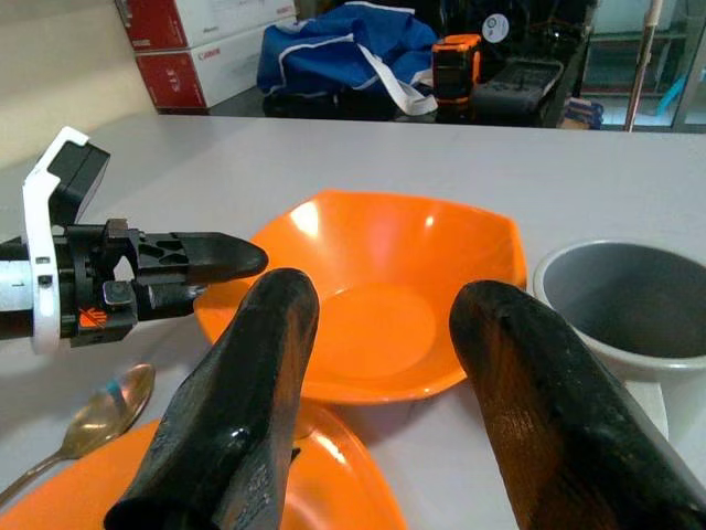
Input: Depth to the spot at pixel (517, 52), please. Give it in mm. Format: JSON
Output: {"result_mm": 809}
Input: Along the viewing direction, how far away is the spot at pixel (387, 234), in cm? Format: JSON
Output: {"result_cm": 34.8}
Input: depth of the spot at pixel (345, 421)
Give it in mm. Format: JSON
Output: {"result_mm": 253}
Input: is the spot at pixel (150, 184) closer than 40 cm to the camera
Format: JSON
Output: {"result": false}
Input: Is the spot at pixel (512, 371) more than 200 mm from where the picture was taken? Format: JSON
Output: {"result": false}
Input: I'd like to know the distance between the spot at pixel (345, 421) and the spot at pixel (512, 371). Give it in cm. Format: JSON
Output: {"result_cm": 19.7}
